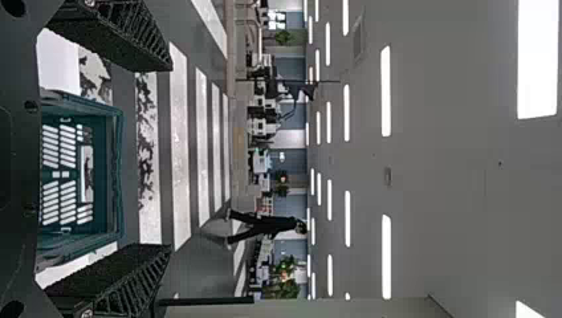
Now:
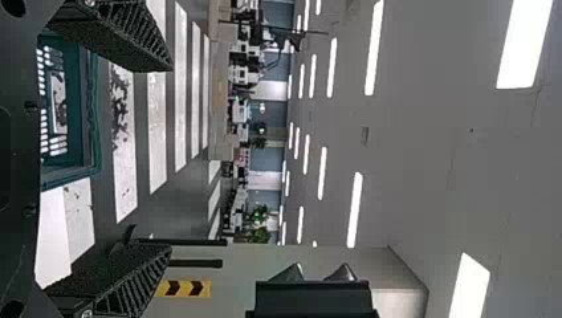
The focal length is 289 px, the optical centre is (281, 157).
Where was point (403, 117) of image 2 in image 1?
[425, 155]
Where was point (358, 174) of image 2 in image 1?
[385, 217]
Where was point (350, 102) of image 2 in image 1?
[369, 144]
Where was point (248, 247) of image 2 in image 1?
[275, 303]
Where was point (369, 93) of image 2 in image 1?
[386, 134]
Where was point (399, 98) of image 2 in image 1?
[418, 137]
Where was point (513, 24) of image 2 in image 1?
[522, 57]
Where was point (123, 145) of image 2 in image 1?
[149, 203]
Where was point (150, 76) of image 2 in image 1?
[174, 135]
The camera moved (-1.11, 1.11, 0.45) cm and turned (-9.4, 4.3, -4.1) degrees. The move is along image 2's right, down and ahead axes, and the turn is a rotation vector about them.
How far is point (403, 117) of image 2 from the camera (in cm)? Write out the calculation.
Match in image 1: (425, 155)
Lens distortion: small
Without the rotation = (425, 155) rotated by (9.4, -4.3, 4.1) degrees = (402, 117)
Shift in x = 402 − 403 = -1 px, too small to triangulate
Depth by eye ≈ 313.9 cm
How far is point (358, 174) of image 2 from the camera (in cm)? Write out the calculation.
Match in image 1: (385, 217)
Lens distortion: small
Without the rotation = (385, 217) rotated by (9.4, -4.3, 4.1) degrees = (356, 174)
Shift in x = 356 − 358 = -2 px, too small to triangulate
Depth by eye ≈ 440.4 cm
